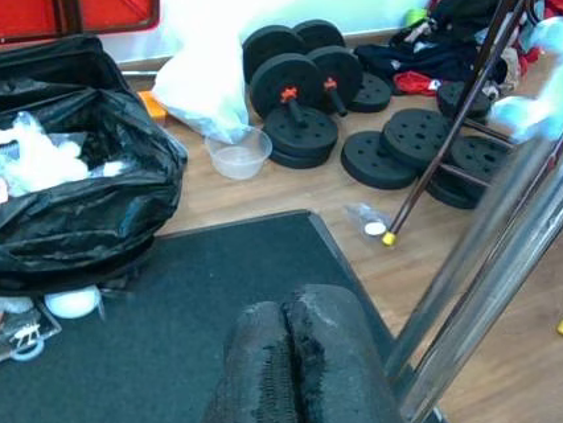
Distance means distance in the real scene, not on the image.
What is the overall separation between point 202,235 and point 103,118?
299mm

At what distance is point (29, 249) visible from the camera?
817 millimetres

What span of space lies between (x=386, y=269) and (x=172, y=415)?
1.704ft

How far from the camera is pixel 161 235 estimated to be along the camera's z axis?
1.07 m

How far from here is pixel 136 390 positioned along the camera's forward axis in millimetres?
836

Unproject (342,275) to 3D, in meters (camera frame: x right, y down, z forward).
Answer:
(0.120, 0.128, 1.071)

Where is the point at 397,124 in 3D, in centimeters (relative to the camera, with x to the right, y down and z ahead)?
(28.6, -21.6, 136.1)

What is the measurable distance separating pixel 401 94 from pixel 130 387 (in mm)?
1140

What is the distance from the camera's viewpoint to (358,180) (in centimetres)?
128.8

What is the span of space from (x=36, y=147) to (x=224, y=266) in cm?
40.4

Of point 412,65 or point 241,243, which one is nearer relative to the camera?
point 241,243

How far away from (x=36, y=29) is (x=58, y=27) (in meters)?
0.05

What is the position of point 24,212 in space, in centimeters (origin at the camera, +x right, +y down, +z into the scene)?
(-40.1, 0.1, 81.5)

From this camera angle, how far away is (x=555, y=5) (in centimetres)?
162.2

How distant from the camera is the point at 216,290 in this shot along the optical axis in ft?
3.28

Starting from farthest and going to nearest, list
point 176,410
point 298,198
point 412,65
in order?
point 412,65 > point 298,198 > point 176,410

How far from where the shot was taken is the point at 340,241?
1143mm

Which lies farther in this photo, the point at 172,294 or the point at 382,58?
the point at 382,58

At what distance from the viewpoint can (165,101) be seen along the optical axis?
4.245ft

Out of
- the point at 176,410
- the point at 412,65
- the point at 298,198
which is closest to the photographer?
the point at 176,410

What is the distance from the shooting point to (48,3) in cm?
116.0

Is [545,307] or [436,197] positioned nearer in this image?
[545,307]

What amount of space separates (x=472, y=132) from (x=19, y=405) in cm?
118.1
